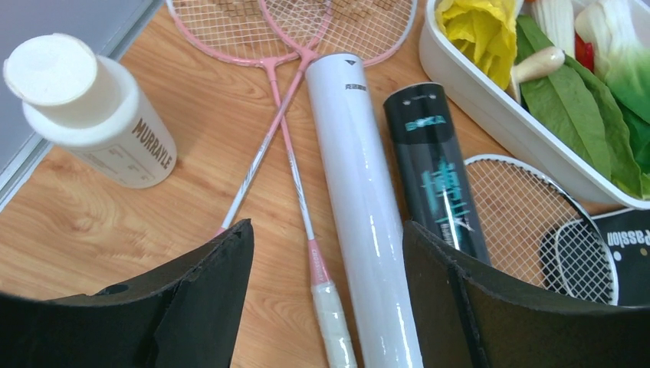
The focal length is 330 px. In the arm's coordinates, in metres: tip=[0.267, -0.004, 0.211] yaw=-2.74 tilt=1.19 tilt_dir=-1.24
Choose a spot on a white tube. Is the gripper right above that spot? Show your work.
White tube: pixel (361, 175)
Spot straight below the gripper: (290, 260)
Offset right in the picture ≈ 0.058 m
Offset up in the picture ≈ 0.076 m
Picture right, in the arm's axes = (cos(yaw), sin(yaw)) = (cos(-2.74), sin(-2.74)) = (-0.920, -0.391)
Picture up, in the arm's axes = (-sin(yaw), cos(yaw)) = (0.391, -0.920)
Move = offset right * picture right + offset up * picture up = 0.058 * (-0.920, -0.391) + 0.076 * (0.391, -0.920) = (-0.024, -0.093) m
Target = tip + move = (0.267, -0.004) + (-0.024, -0.093) = (0.243, -0.097) m
Length of the move = sqrt((-0.024)^2 + (-0.093)^2) = 0.096 m
Lined up (within 0.02 m)? 0.096 >= 0.02, so no
